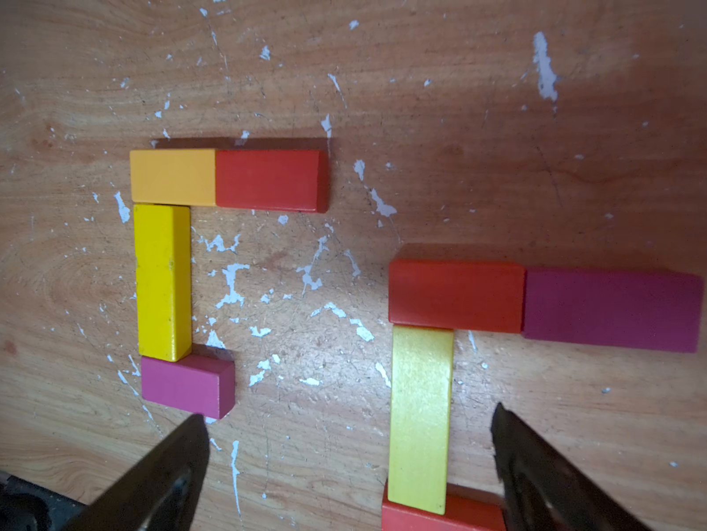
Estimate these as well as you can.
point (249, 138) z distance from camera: 17.1 cm
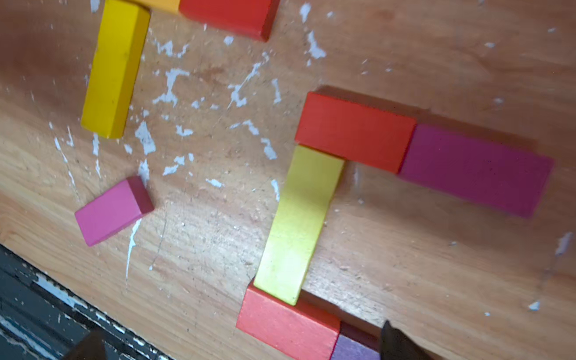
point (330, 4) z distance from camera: 18.2 cm
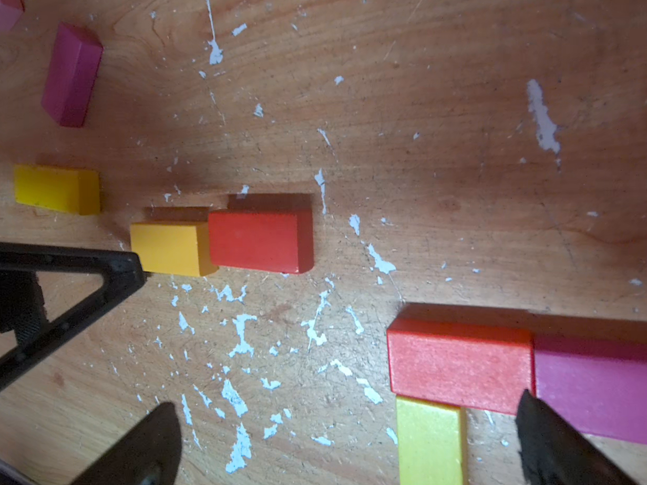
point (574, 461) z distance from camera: 7.2 cm
